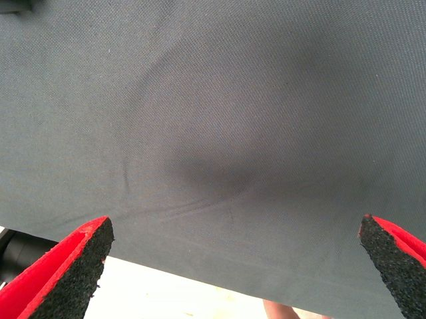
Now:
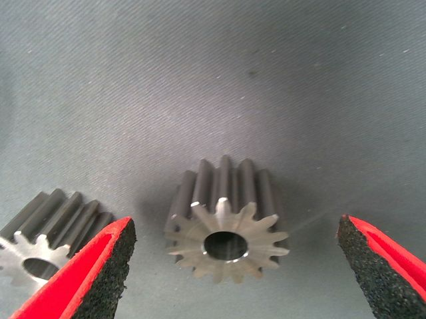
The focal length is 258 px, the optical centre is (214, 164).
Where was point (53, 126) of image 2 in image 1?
out of view
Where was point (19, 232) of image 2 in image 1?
out of view
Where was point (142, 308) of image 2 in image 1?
[90, 120]
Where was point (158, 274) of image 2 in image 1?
[89, 54]
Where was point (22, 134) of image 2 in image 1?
out of view
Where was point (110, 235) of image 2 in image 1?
on the gripper
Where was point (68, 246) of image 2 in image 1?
out of view
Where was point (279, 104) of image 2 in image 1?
out of view
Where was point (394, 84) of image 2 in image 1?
out of view
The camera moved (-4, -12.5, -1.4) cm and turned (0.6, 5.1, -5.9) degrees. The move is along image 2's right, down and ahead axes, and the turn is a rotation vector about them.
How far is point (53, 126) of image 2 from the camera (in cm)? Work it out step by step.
In image 1: out of view, so can't triangulate
Estimated depth ≈ 9.5 cm
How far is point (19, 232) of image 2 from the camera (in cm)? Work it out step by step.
In image 1: out of view, so can't triangulate
Estimated depth ≈ 9.1 cm
